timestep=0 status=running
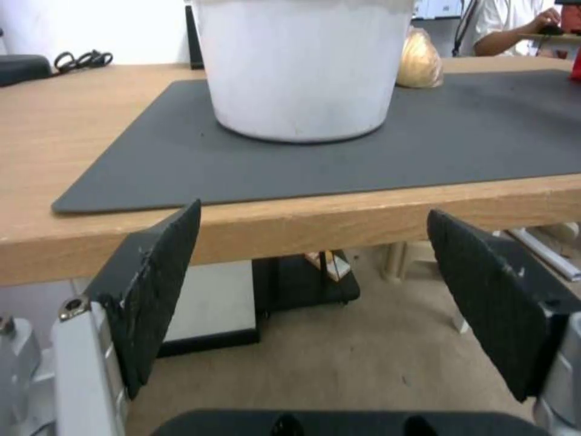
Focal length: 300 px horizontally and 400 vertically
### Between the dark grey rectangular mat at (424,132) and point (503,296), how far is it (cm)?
26.2

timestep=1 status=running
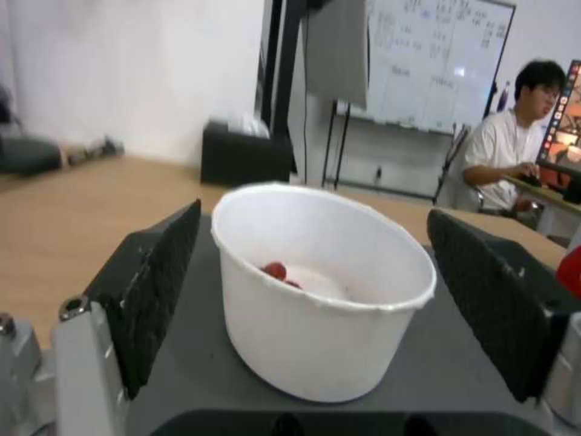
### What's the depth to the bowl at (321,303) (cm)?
22.2

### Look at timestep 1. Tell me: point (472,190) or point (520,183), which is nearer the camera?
point (520,183)

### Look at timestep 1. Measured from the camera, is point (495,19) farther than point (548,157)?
Yes

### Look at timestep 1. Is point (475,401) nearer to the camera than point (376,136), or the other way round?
point (475,401)

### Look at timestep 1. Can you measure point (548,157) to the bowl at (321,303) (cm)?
164.6

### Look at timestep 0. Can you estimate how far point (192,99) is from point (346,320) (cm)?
96.8

